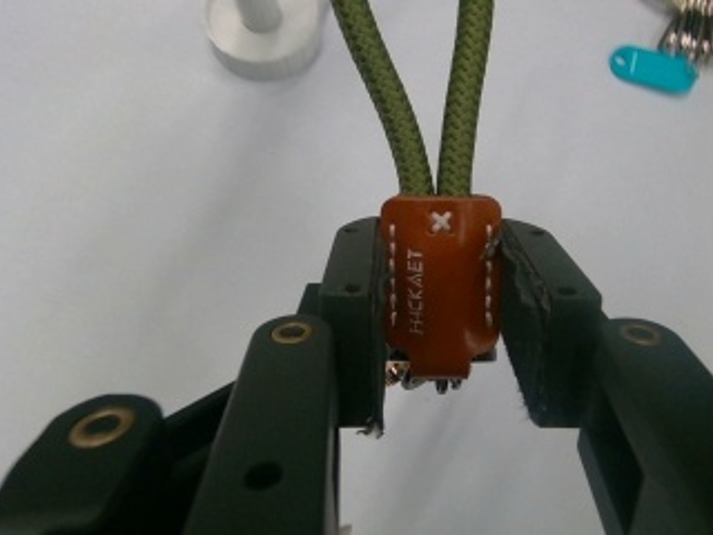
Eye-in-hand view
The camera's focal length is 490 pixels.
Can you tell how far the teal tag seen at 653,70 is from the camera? around 10.5 inches
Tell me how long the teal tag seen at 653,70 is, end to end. around 1.8 inches
